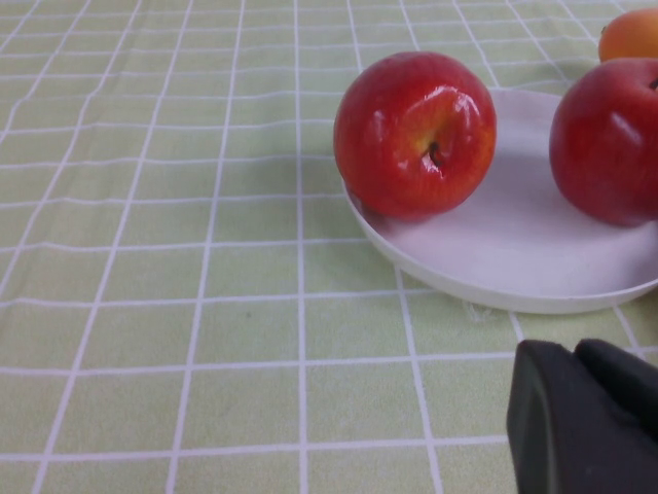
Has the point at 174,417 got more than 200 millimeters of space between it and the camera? Yes
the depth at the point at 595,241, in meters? 0.317
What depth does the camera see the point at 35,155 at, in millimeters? 384
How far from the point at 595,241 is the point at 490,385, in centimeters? 10.9
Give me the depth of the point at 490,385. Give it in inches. 10.1
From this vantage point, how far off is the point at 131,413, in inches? 9.8
